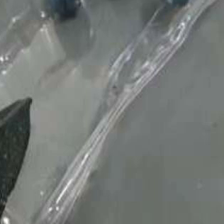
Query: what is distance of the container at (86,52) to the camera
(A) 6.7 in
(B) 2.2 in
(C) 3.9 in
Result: A
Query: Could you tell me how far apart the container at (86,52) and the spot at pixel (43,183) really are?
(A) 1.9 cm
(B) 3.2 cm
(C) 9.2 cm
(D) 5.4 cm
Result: D
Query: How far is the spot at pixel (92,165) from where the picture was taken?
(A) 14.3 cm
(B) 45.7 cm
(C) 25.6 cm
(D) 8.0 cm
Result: A
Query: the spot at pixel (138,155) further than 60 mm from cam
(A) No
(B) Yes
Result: B
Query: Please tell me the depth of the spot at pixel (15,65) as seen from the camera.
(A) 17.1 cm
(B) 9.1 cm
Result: A
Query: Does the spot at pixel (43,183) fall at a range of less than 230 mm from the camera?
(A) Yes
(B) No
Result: A
